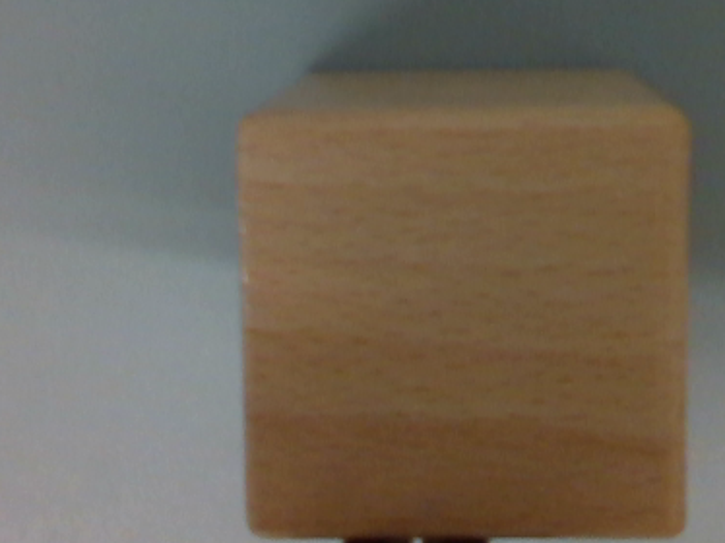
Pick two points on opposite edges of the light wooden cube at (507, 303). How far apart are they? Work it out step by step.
Real size ≈ 4.0 cm
Edges: (245, 303), (685, 303)
Apparent size = 685 - 245 = 440 px
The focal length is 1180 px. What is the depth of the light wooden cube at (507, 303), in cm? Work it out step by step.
Depth = focal length * real size / apparent size = 1180 * 4.0 / 440 = 10.7 cm
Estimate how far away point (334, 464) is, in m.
0.110
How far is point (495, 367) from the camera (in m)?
0.109
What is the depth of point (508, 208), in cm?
10.7
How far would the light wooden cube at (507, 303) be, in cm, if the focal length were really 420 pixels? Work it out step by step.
Depth = focal length * real size / apparent size = 420 * 4.0 / 440 = 3.8 cm
